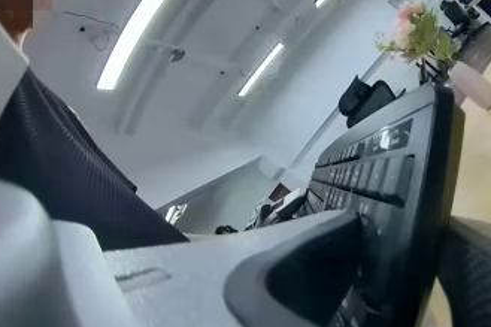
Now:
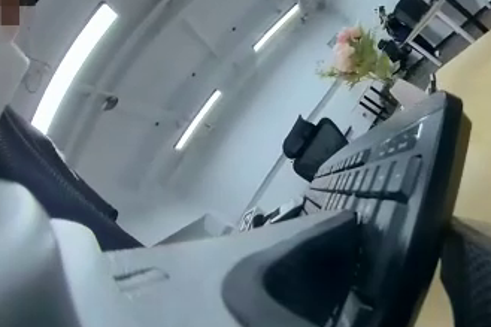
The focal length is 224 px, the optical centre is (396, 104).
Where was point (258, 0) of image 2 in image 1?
out of view
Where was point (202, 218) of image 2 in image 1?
[258, 159]
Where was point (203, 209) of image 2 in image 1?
[261, 151]
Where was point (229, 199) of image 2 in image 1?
[285, 143]
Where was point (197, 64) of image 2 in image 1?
[261, 18]
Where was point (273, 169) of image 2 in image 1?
[328, 119]
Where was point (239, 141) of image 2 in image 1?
[298, 90]
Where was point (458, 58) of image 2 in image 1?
out of view
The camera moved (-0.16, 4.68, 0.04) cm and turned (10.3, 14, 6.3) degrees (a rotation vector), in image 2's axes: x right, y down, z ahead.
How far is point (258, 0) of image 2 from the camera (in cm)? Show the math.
In image 1: out of view, so can't triangulate
Estimated depth ≈ 385.3 cm
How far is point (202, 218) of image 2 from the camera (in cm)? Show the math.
In image 1: (258, 159)
Lens distortion: too large to triangulate
Estimated depth ≈ 361.7 cm
